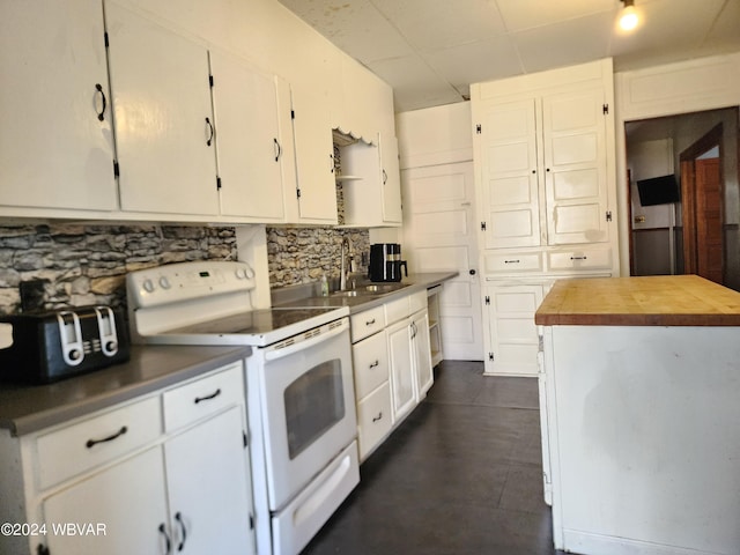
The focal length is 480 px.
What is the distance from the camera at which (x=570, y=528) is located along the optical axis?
1.84m

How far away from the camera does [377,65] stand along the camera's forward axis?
3521 millimetres

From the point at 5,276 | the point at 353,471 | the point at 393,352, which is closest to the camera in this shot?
the point at 5,276

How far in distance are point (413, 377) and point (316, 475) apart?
4.68 feet

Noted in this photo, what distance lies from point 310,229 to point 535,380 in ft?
7.50

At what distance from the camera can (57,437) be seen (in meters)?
1.08

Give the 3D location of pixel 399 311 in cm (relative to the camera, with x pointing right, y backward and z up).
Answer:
(19, -314, -22)

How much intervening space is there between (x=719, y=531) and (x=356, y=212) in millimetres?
2882

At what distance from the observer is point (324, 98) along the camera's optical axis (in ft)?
9.64

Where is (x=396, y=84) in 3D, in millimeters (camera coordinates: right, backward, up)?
(215, -3977, 1590)

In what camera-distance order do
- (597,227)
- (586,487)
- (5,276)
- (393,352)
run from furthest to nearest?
(597,227), (393,352), (586,487), (5,276)

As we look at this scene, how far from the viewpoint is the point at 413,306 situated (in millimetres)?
3432

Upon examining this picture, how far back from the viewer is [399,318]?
3.14m

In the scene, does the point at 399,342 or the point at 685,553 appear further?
the point at 399,342

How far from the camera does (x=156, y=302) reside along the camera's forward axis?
6.36 feet

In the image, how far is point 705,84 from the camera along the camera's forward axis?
12.3 feet

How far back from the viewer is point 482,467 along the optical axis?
2.54 metres

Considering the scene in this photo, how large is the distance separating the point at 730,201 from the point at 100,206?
5070 millimetres

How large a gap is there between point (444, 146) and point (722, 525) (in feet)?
12.1

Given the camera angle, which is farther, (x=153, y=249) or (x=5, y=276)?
(x=153, y=249)

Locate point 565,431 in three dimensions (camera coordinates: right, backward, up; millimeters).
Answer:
(753, -1851, -593)

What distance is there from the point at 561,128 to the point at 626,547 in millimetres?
3106

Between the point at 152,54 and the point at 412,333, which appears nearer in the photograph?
the point at 152,54
